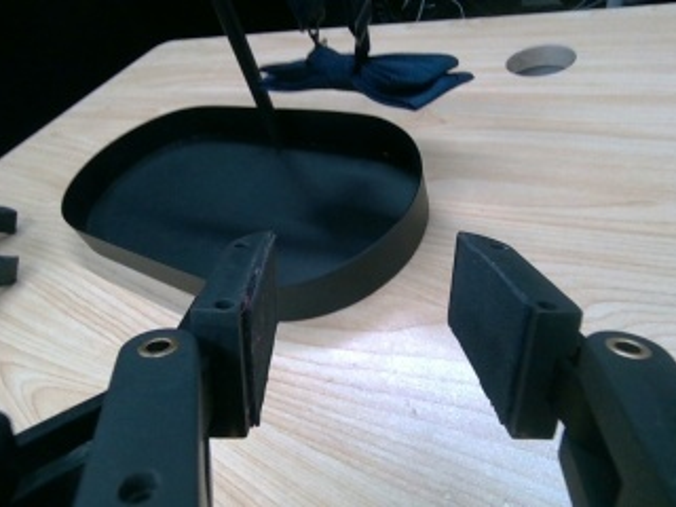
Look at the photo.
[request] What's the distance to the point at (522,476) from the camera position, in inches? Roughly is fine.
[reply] 7 in
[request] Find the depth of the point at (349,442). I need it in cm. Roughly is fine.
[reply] 19 cm
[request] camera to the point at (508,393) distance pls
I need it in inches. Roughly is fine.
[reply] 3 in
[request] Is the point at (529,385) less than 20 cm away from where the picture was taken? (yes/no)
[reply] yes
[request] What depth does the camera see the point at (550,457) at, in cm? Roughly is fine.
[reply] 17 cm
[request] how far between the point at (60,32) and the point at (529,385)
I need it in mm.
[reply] 1138 mm
